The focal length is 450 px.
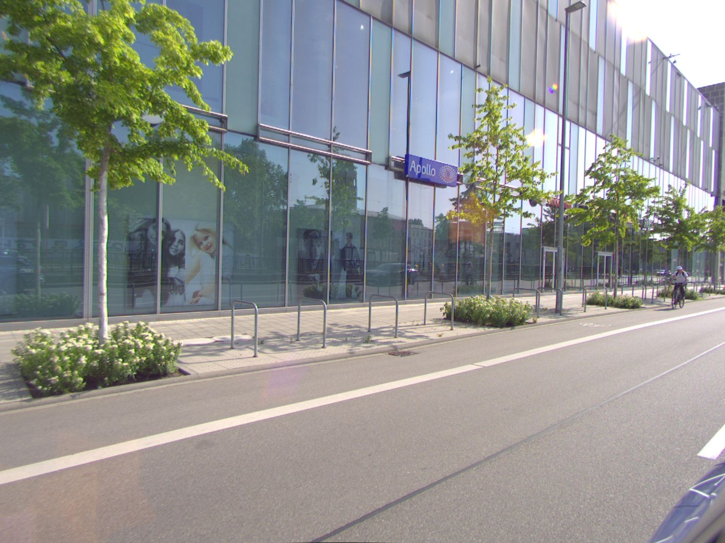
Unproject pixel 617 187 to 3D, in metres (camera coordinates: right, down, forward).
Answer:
(10.58, -3.37, 19.18)

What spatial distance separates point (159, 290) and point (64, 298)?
124 inches

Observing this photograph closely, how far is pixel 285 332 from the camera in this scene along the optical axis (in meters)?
9.75

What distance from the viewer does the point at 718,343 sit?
961 centimetres

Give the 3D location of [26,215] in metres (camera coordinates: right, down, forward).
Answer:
(-6.50, -1.04, 8.42)

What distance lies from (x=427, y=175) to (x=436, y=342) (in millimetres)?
8075

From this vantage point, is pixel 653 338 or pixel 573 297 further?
pixel 573 297

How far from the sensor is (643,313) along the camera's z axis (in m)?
15.8

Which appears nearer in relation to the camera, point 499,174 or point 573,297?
point 499,174

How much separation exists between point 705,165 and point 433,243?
1629 inches

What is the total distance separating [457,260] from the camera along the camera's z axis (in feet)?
58.4

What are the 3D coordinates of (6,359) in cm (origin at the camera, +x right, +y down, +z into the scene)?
(-516, 124, 630)

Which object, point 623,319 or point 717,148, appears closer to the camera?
point 623,319

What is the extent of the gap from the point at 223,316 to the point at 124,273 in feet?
44.0

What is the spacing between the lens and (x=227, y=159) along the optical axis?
278 inches

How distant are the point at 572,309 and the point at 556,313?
6.51 feet

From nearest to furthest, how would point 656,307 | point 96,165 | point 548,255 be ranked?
point 96,165 → point 656,307 → point 548,255

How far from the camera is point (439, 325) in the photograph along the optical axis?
37.8 feet

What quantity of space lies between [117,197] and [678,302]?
24031 mm

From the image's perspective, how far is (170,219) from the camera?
1134 cm

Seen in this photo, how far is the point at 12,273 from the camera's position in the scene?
1634 centimetres

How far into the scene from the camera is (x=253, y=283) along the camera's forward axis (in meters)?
25.9

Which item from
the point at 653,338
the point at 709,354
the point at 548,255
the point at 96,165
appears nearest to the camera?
the point at 96,165
